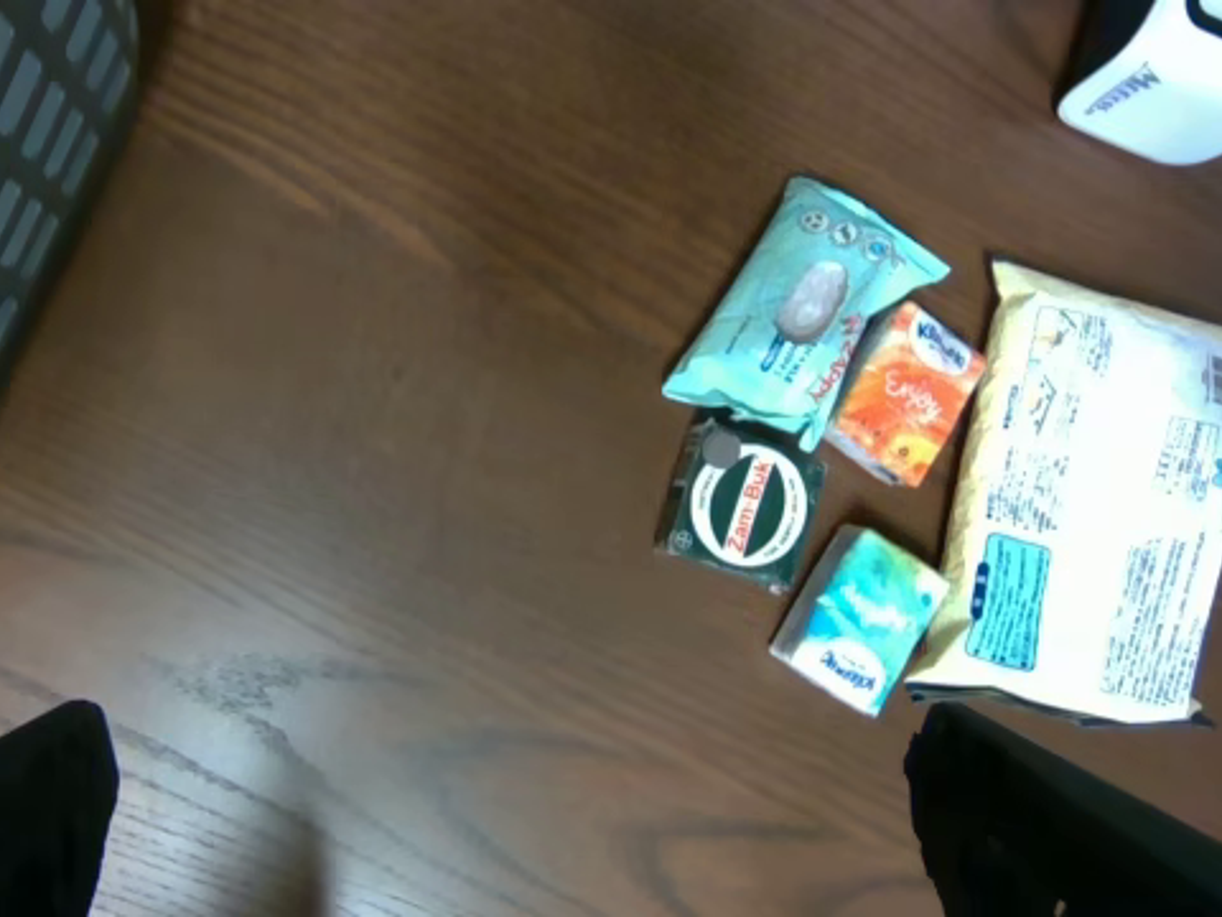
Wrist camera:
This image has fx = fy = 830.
Question: Width across the small orange packet, please. In centimeters, please. Reply in plain English.
Answer: Around 5.3 cm across.

Question: The small orange packet length in centimeters? Reply in plain English.
Answer: Looks like 7.5 cm.

Question: How far off is the small orange packet from whoever took this picture in centimeters? Reply in plain English.
Answer: It's about 38.0 cm away.

